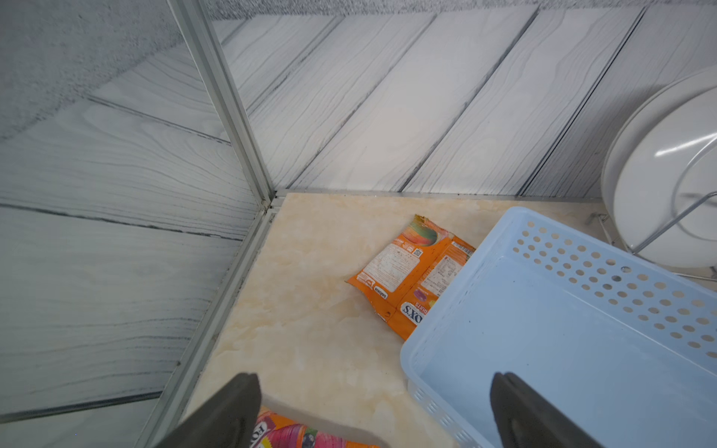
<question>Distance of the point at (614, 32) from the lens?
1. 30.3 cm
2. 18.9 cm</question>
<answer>1. 30.3 cm</answer>
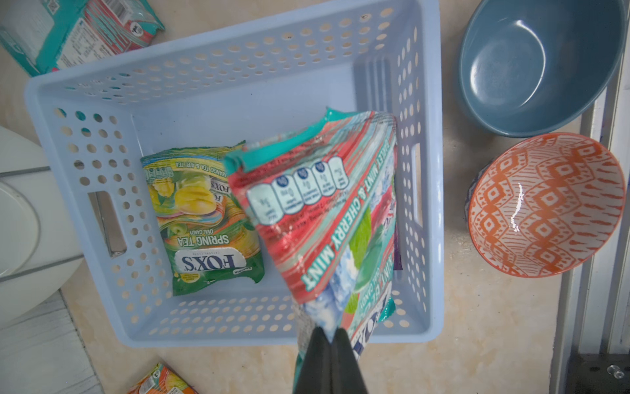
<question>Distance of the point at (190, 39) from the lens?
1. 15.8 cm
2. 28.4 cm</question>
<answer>1. 15.8 cm</answer>
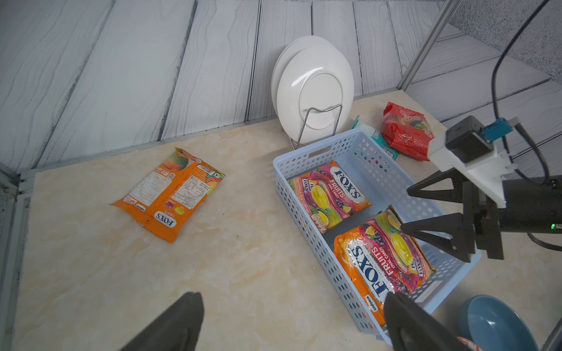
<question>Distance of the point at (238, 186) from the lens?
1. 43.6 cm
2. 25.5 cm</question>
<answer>1. 43.6 cm</answer>
